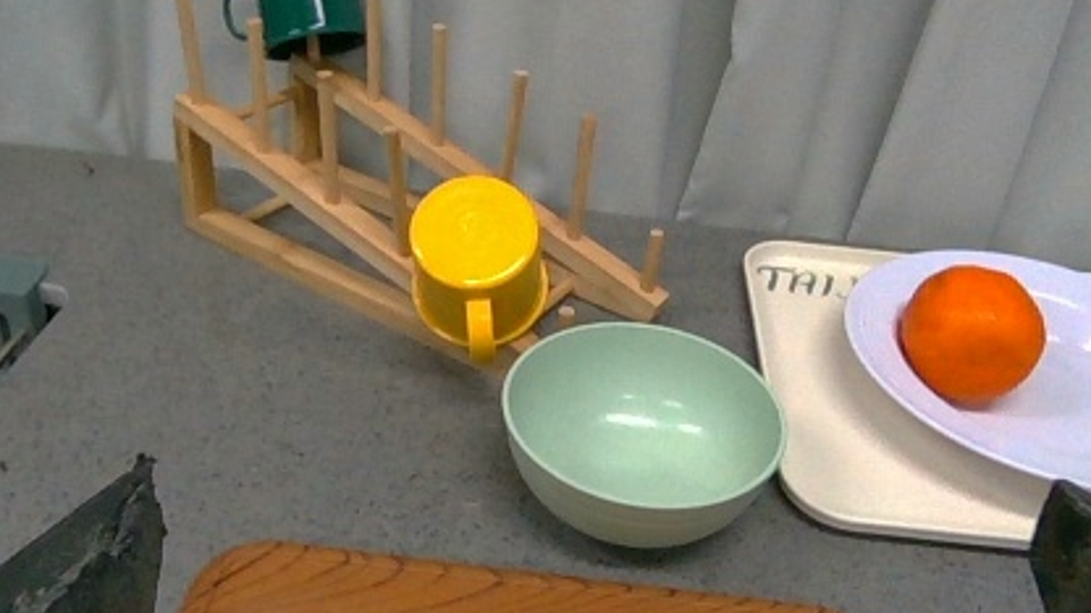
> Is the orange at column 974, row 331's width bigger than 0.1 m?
no
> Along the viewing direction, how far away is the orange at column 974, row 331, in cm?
57 cm
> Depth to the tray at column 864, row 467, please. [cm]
56 cm
